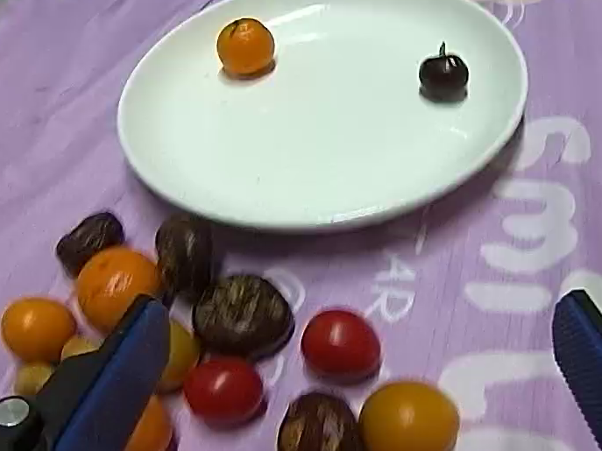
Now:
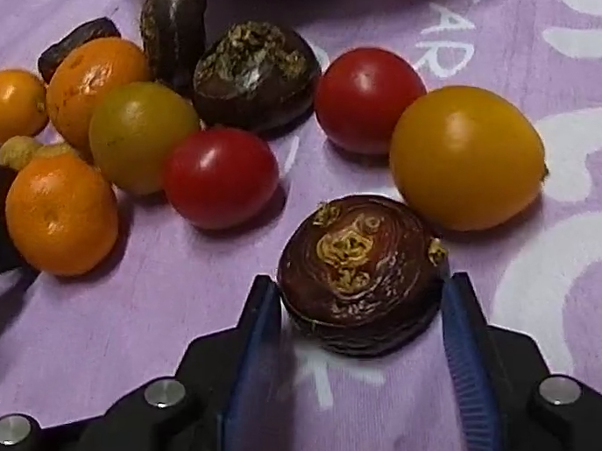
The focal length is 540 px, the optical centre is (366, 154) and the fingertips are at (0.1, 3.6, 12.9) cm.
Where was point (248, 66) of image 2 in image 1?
[244, 316]
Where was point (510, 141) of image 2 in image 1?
[439, 419]
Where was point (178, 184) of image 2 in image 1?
[195, 397]
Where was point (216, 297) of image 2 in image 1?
out of view
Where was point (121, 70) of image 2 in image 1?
[139, 279]
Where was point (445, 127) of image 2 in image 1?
[399, 412]
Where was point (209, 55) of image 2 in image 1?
[212, 293]
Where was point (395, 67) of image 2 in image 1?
[359, 325]
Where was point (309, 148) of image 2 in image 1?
[288, 371]
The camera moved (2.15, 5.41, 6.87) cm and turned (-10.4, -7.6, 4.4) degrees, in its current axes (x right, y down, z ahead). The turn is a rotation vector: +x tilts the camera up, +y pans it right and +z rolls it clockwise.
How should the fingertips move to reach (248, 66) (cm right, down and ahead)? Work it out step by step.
Match in image 1: (244, 316)
Lens distortion: small
With the camera's turn undone = (244, 316) rotated by (10.4, 7.6, -4.4) degrees = (329, 217)
Shift in y = 217 - 66 = 151 px
Pixels from centre = 217 - 154 = 63 px
Depth = (focal length * move down - pixels from centre * move ahead) / shift = (540 * 5.41 - 63 * 6.87) / 151 = (2921.4 - 432.81) / 151 = 2488.59 / 151 = 16.5 cm
Right of the camera = (x - centre x) * depth / focal length = (248 - 366) * 16.5 / 540 = -3.6 cm
Down from the camera = (y - centre y) * depth / focal length = (66 - 154) * 16.5 / 540 = -2.7 cm
From the fingertips = (right, down, depth) - fingertips = (-3.6, -2.7, 16.5) - (0.1, 3.6, 12.9) = (-3.7, -6.3, 3.6) cm
Would the fingertips close on that exact spot? no
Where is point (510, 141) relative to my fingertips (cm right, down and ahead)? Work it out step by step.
Match in image 1: (439, 419)
Lens distortion: too large to triangulate
Estimated depth ~ 11.9 cm
Right of the camera = (x - centre x) * depth / focal length = (510 - 366) * 11.9 / 540 = 3.2 cm
Down from the camera = (y - centre y) * depth / focal length = (141 - 154) * 11.9 / 540 = -0.3 cm
From the fingertips = (right, down, depth) - fingertips = (3.2, -0.3, 11.9) - (0.1, 3.6, 12.9) = (3.1, -3.9, -1.0) cm
Would the fingertips close on that exact spot? no
